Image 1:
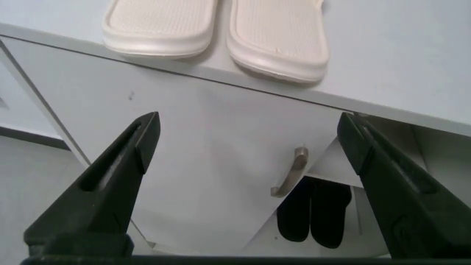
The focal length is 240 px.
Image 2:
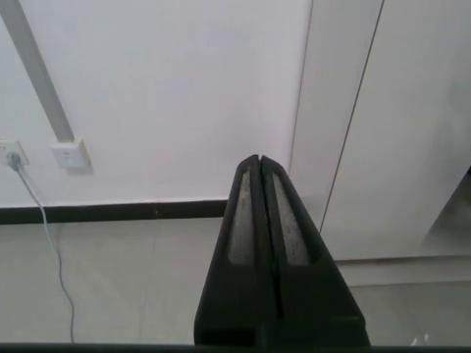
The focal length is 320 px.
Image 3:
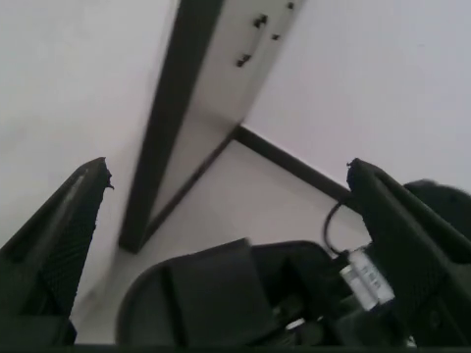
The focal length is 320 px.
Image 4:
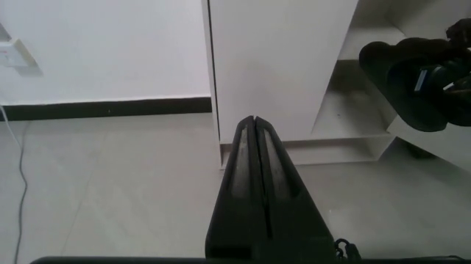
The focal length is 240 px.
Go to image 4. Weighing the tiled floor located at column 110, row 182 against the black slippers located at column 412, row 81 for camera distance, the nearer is the black slippers.
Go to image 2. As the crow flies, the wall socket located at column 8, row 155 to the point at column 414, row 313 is 93.3 cm.
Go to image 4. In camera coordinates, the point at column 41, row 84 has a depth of 63.6 cm.
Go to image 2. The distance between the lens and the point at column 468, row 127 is 43.5 cm.
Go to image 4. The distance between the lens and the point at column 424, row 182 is 62.0 cm.
